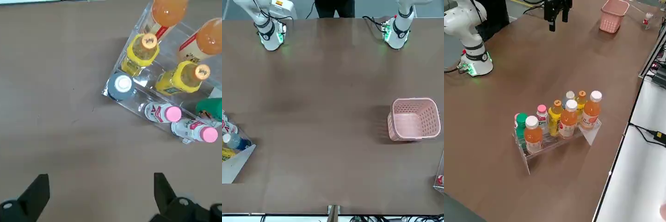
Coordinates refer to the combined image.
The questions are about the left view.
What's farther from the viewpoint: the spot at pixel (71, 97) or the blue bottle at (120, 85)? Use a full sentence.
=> Measured from the camera, the farther of the spot at pixel (71, 97) and the blue bottle at (120, 85) is the spot at pixel (71, 97).
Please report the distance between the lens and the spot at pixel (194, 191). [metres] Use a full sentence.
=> Along the camera's viewing axis, the spot at pixel (194, 191) is 0.653 m out.
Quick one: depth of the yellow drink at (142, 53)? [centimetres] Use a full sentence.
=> In this image, the depth of the yellow drink at (142, 53) is roughly 34.6 cm.
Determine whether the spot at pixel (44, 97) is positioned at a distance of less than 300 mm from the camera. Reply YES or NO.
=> NO
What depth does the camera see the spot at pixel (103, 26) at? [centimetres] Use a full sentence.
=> From where the picture was taken, the spot at pixel (103, 26) is about 62.2 cm away.
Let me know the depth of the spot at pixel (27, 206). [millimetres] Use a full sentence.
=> Looking through the camera, the spot at pixel (27, 206) is about 107 mm away.
